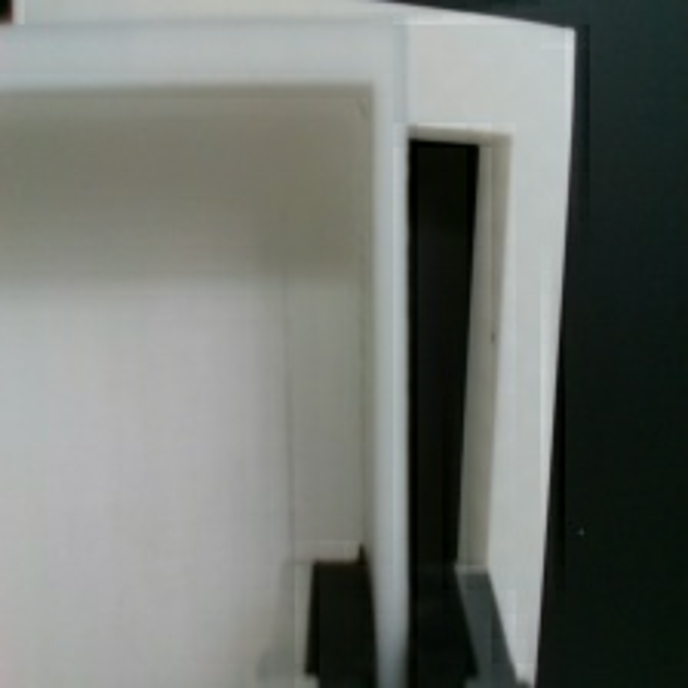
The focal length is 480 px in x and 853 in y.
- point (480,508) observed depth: 0.175 m.
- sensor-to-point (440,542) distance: 0.199 m.
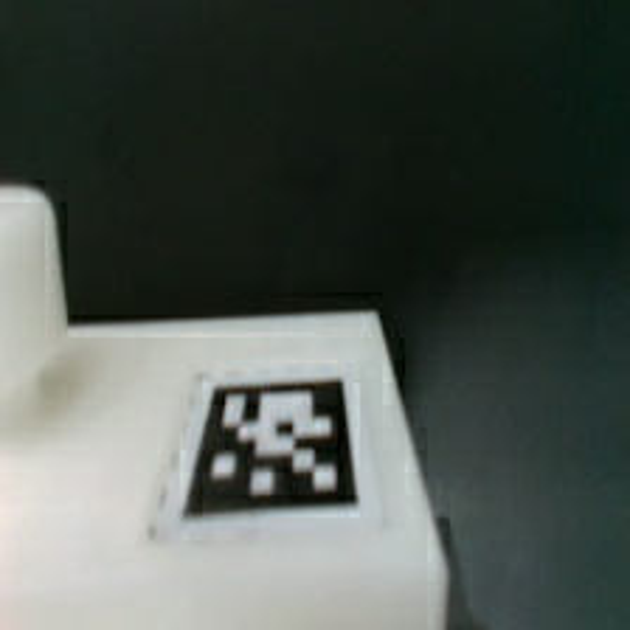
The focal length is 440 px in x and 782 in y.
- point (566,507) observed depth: 0.102 m.
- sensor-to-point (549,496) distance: 0.101 m.
